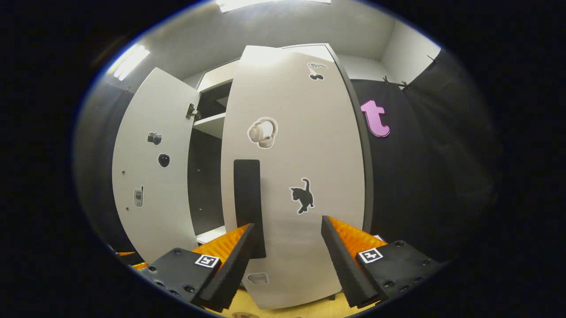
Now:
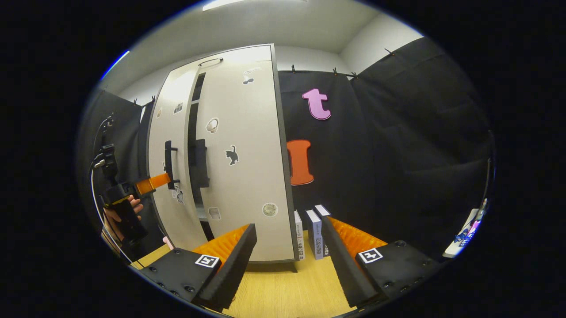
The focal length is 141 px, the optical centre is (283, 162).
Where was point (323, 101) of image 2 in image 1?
[380, 115]
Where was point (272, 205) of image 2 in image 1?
hidden
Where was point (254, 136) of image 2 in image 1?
[334, 165]
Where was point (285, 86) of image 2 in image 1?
hidden
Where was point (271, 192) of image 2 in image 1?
hidden
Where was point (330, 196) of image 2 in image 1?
[384, 225]
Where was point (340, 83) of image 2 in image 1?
[394, 94]
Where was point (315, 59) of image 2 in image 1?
[362, 67]
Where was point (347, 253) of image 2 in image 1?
on the gripper
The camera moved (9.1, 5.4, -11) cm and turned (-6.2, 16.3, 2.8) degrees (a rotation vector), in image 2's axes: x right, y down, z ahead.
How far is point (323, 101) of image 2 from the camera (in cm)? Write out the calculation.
In image 1: (380, 115)
Lens distortion: too large to triangulate
Estimated depth: about 87.0 cm
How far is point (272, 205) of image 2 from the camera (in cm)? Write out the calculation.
In image 1: hidden, so can't triangulate
Estimated depth: about 34.8 cm
